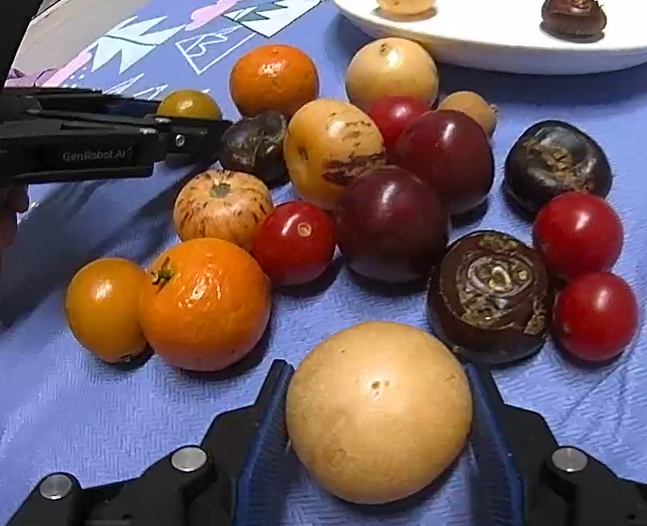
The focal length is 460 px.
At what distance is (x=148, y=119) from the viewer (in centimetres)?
18.5

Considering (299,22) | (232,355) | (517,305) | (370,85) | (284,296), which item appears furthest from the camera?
(299,22)

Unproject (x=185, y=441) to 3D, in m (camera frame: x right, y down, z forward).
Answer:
(-0.048, 0.060, 0.143)

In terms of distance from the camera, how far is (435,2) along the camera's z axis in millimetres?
291

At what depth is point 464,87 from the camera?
0.228 meters

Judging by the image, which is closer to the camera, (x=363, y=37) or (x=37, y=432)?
(x=37, y=432)

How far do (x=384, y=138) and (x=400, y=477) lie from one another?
0.138 meters

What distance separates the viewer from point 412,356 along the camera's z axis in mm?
103

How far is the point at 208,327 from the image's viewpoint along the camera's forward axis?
0.136 m

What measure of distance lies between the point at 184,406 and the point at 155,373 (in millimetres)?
20

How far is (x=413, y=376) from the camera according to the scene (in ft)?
0.325

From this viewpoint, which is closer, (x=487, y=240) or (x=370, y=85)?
(x=487, y=240)

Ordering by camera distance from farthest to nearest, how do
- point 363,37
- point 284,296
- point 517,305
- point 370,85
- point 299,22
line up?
point 299,22 > point 363,37 > point 370,85 > point 284,296 > point 517,305

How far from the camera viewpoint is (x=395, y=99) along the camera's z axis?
0.636ft

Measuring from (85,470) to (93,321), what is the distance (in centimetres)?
5.7

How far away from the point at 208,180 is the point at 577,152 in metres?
0.145

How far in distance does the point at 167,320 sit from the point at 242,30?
30.9cm

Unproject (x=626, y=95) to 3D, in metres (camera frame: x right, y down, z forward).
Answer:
(0.161, -0.092, 0.197)

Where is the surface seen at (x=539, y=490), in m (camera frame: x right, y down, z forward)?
(0.036, 0.040, 0.066)

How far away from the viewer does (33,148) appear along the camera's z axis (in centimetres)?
13.8

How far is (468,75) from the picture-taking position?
235mm

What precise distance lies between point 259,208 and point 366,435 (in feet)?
0.340

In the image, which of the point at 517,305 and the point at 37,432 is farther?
the point at 37,432
